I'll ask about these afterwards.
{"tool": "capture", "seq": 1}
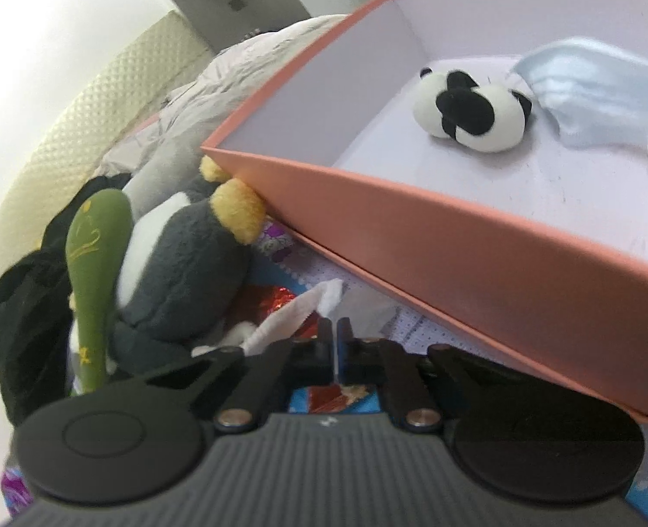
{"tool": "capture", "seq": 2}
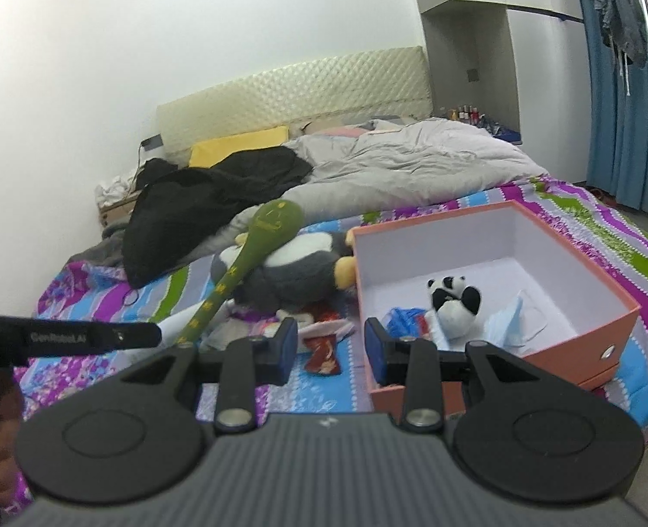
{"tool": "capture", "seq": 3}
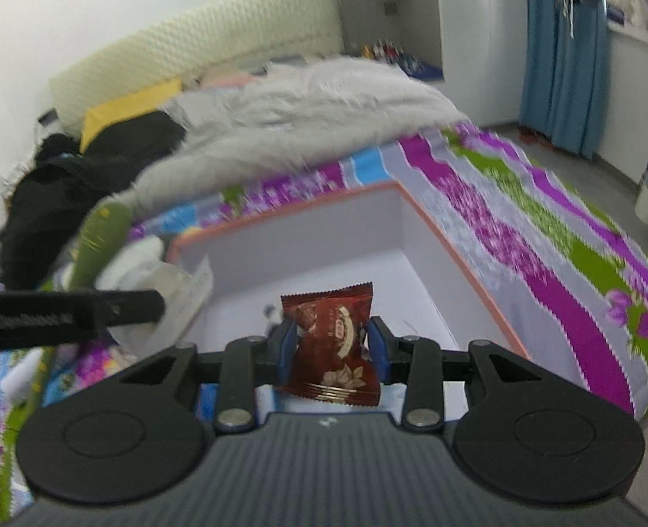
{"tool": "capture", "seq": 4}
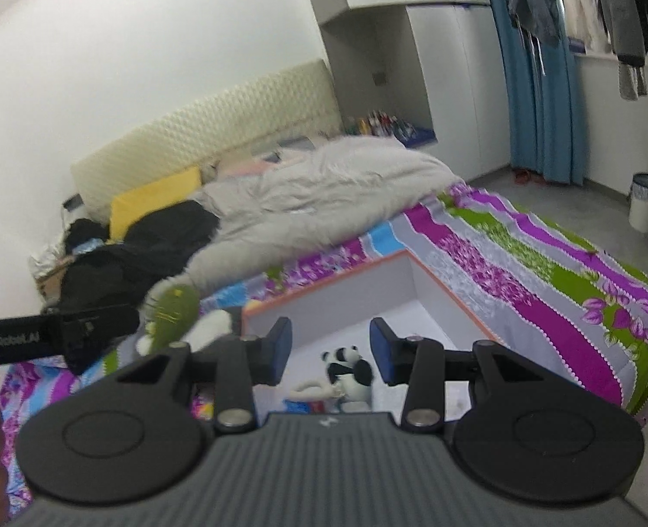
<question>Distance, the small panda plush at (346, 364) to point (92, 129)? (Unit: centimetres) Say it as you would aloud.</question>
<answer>two hundred eighteen centimetres</answer>
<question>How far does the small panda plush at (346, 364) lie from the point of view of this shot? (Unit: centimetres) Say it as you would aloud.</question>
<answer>forty-seven centimetres</answer>
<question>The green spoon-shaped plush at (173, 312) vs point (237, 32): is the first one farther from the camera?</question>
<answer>no</answer>
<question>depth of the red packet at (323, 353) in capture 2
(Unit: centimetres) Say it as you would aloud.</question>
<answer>forty-four centimetres</answer>
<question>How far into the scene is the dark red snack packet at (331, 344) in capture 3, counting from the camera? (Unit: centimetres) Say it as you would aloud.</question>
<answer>thirteen centimetres</answer>
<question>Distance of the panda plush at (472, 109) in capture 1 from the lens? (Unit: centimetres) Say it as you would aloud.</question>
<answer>eighteen centimetres</answer>
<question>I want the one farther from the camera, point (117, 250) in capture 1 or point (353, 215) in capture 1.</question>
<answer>point (117, 250) in capture 1</answer>
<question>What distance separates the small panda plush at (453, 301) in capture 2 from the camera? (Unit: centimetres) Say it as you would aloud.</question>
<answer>forty-three centimetres</answer>
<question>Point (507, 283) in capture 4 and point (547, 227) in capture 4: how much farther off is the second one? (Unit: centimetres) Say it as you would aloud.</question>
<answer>eleven centimetres</answer>
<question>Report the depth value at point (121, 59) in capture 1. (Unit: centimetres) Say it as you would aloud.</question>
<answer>one hundred twenty-four centimetres</answer>
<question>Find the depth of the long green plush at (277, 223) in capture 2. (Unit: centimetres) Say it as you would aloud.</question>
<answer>fifty-seven centimetres</answer>
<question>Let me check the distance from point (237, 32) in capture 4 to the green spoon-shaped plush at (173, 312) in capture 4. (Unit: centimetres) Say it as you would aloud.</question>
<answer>one hundred ninety centimetres</answer>
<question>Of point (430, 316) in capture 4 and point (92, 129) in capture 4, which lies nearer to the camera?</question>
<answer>point (430, 316) in capture 4</answer>
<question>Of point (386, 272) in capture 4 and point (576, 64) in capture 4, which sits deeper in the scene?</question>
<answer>point (576, 64) in capture 4</answer>
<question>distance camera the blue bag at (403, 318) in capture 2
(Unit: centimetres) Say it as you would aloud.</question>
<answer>thirty-eight centimetres</answer>
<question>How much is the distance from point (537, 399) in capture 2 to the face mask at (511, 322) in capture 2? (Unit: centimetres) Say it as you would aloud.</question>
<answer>thirty-six centimetres</answer>
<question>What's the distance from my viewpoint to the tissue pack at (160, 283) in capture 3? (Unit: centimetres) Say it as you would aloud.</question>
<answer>seventeen centimetres</answer>
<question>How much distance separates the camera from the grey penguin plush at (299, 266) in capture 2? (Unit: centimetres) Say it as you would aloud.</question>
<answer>fifty-two centimetres</answer>
